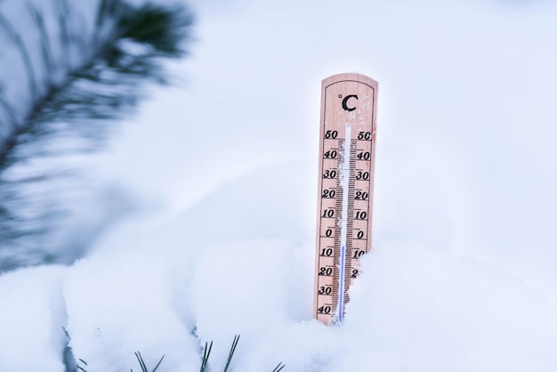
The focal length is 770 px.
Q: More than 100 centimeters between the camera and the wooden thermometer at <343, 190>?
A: no
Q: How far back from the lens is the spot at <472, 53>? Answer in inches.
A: 22.8 inches
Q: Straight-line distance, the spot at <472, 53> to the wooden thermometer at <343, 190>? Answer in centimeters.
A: 15.0 centimeters
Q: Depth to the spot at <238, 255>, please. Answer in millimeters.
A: 563 millimeters
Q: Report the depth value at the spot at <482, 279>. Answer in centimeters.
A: 52.1 centimeters
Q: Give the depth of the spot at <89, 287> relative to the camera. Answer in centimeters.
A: 55.0 centimeters
